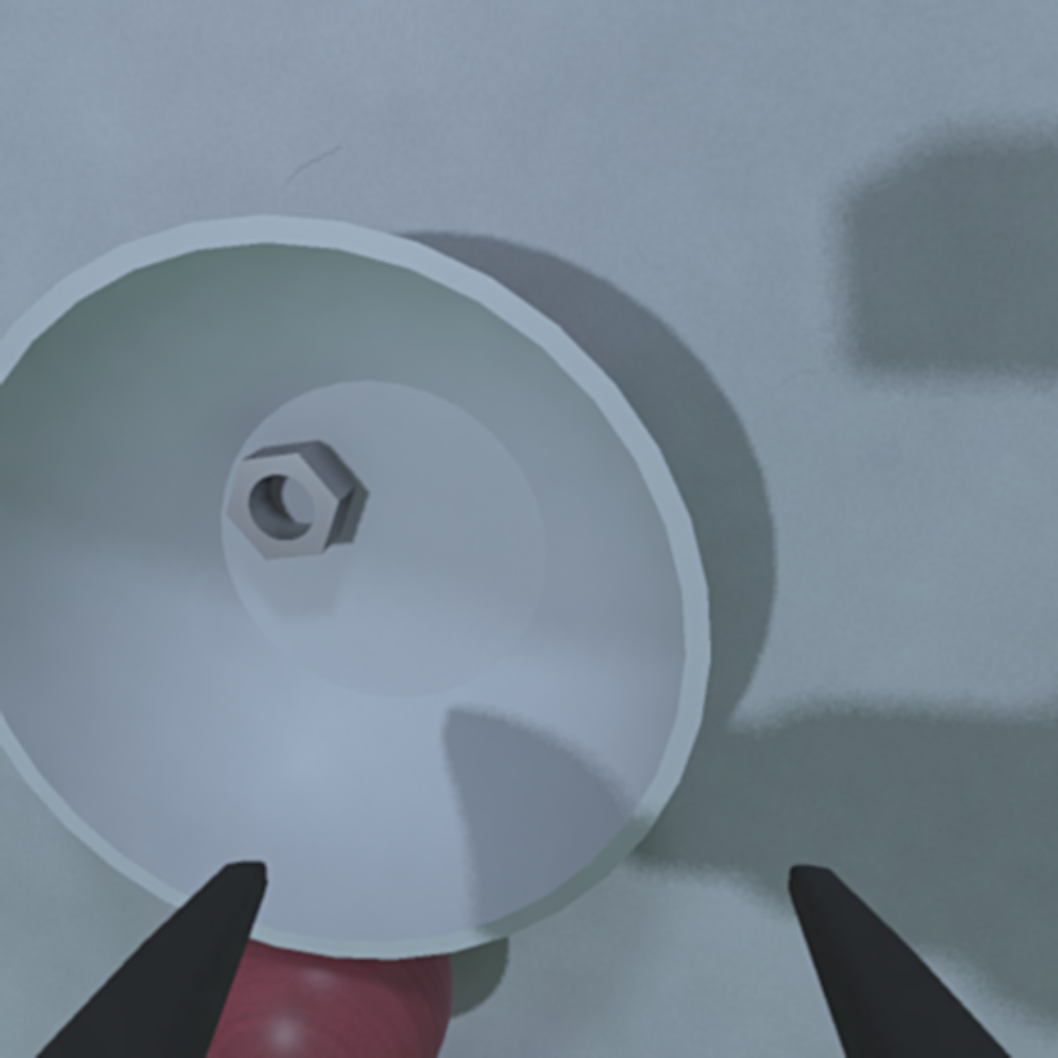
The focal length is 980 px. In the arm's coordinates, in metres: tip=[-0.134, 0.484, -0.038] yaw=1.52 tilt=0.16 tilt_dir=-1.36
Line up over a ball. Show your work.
Ball: pixel (335, 1006)
Spot straight below the gripper: (567, 713)
Gap right in the picture ≈ -0.031 m
Gap up in the picture ≈ -0.041 m
Picture right, in the arm's axes = (cos(yaw), sin(yaw)) = (cos(1.52), sin(1.52)) = (0.051, 0.999)
Picture up, in the arm's axes = (-sin(yaw), cos(yaw)) = (-0.999, 0.051)
Move = gap right · picture right + gap up · picture up = -0.031 · (0.051, 0.999) + (-0.041) · (-0.999, 0.051) = (0.039, -0.033) m
New position = tip + move = (-0.134, 0.484) + (0.039, -0.033) = (-0.095, 0.451) m
Distance to move = √(0.039² + (-0.033)²) = 0.051 m
Lined up already (within 0.02 m)? 0.051 ≥ 0.02, so no
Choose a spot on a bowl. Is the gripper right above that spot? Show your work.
Bowl: pixel (369, 669)
Spot straight below the gripper: (567, 713)
Gap right in the picture ≈ -0.034 m
Gap up in the picture ≈ -0.001 m
Picture right, in the arm's axes = (cos(yaw), sin(yaw)) = (cos(1.52), sin(1.52)) = (0.051, 0.999)
Picture up, in the arm's axes = (-sin(yaw), cos(yaw)) = (-0.999, 0.051)
Move = gap right · picture right + gap up · picture up = -0.034 · (0.051, 0.999) + (-0.001) · (-0.999, 0.051) = (-0.001, -0.034) m
New position = tip + move = (-0.134, 0.484) + (-0.001, -0.034) = (-0.135, 0.450) m
Distance to move = √((-0.001)² + (-0.034)²) = 0.034 m
Lined up (within 0.02 m)? 0.034 ≥ 0.02, so no
